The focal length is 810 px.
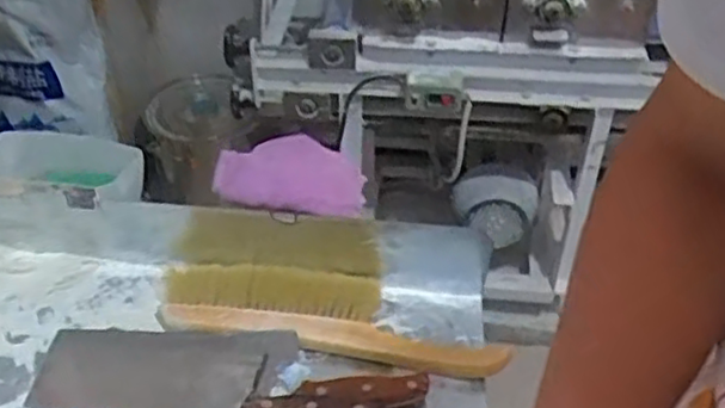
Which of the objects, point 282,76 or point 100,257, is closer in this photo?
point 100,257

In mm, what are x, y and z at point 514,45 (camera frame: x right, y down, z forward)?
(287, -299, 1582)

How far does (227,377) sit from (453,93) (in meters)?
1.00

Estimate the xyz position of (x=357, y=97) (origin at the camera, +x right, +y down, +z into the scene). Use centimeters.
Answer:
(-1.1, -21.8, 168.4)

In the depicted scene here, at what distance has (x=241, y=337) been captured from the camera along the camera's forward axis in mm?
775

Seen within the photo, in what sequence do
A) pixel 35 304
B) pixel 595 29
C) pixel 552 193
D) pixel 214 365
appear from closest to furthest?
pixel 214 365 < pixel 35 304 < pixel 595 29 < pixel 552 193

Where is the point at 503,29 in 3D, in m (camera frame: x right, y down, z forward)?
(0.263, -0.326, 1.562)

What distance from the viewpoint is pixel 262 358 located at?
2.462ft

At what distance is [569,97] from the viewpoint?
5.385ft

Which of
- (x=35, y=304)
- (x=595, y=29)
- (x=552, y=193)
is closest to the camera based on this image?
(x=35, y=304)

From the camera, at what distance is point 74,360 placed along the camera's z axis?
0.76 metres

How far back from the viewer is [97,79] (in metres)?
2.09

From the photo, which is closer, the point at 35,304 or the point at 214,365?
the point at 214,365

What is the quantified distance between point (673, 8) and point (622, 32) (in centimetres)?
123.8

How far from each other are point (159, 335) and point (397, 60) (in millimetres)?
979

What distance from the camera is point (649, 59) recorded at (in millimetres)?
1578

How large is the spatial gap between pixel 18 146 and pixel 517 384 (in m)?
0.59

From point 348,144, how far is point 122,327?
3.154 ft

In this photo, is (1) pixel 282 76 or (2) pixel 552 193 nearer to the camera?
(1) pixel 282 76

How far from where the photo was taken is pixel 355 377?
2.430 ft

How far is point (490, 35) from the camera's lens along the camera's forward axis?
1.57 meters

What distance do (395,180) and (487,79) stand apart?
78.9 cm

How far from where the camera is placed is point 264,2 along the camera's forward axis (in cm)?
197.6
